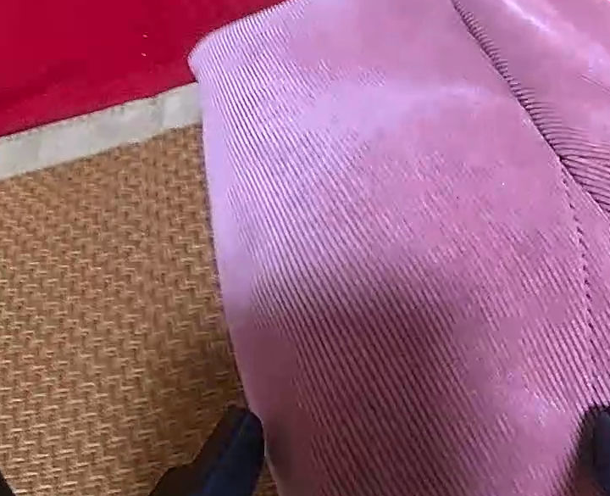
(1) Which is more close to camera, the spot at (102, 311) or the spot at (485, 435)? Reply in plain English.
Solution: That would be the spot at (485, 435).
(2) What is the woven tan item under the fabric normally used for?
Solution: Covering a surface to sit or lie on
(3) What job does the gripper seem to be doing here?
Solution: It seems to be handling a piece of pink ribbed fabric, perhaps to fold or move it.
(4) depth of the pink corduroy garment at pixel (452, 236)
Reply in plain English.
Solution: Maybe 12.4 centimeters.
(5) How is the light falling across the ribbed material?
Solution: It is uneven, with bright sheen in some areas and a soft dark shadow toward the lower middle.
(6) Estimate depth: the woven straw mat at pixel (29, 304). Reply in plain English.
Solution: It's about 23.3 centimeters away.
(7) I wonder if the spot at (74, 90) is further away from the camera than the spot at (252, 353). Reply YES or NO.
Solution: YES
